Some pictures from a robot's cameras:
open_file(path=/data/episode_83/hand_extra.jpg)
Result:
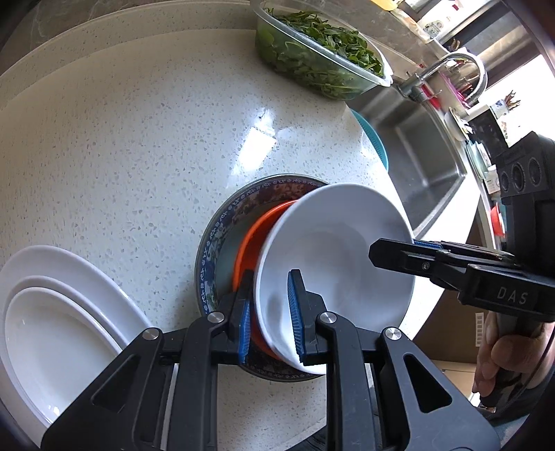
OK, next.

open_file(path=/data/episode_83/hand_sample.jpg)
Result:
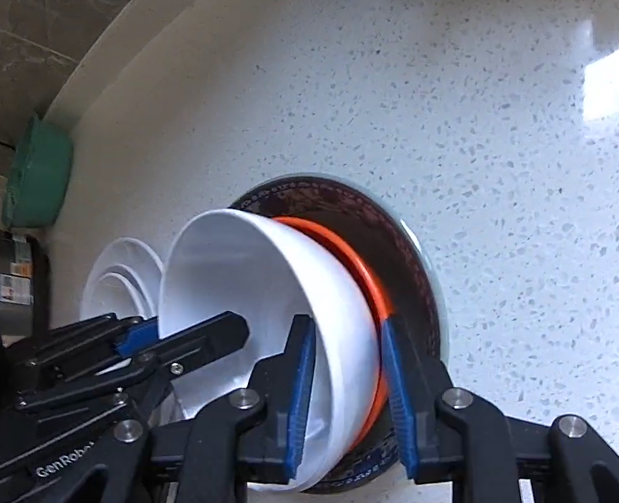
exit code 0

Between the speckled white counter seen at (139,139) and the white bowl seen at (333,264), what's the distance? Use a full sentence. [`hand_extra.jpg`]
The Euclidean distance from the speckled white counter seen at (139,139) to the white bowl seen at (333,264) measures 225 millimeters.
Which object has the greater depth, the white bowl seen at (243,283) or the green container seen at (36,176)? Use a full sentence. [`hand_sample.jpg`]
Of the white bowl seen at (243,283) and the green container seen at (36,176), the one with the larger depth is the green container.
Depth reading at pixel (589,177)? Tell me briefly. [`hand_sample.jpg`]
The scene depth at pixel (589,177) is 143 millimeters.
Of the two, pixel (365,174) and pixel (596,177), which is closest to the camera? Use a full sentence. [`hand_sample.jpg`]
From the camera's viewpoint, the closer of pixel (365,174) and pixel (596,177) is pixel (596,177).
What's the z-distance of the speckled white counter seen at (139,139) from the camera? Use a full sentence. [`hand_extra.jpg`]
The speckled white counter seen at (139,139) has a depth from the camera of 175 millimeters.
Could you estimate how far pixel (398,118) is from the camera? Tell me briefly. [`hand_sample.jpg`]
Measured from the camera, pixel (398,118) is 206 millimeters away.
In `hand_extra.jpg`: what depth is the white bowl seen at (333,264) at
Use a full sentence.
The z-distance from the camera to the white bowl seen at (333,264) is 163 millimeters.
